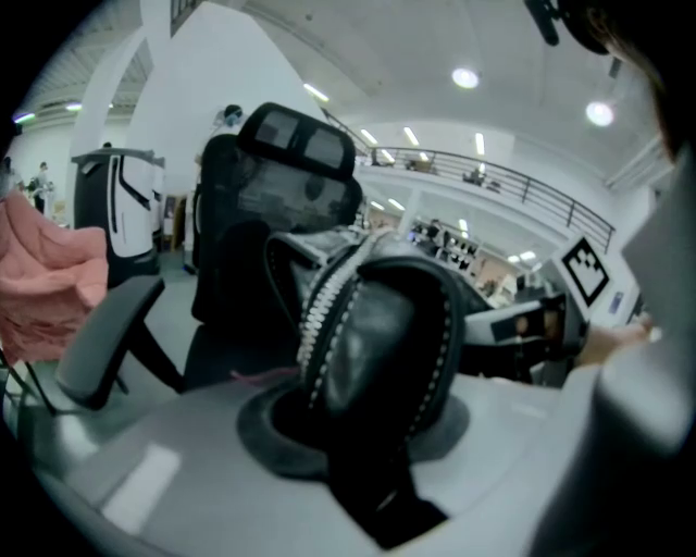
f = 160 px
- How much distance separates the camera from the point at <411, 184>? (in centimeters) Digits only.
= 417.2
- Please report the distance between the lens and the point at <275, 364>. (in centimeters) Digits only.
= 40.8
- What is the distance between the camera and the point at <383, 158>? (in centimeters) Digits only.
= 474.8
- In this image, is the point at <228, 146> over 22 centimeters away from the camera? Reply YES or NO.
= YES
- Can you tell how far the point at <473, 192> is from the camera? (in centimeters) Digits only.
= 325.6
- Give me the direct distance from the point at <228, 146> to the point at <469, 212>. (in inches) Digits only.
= 200.7
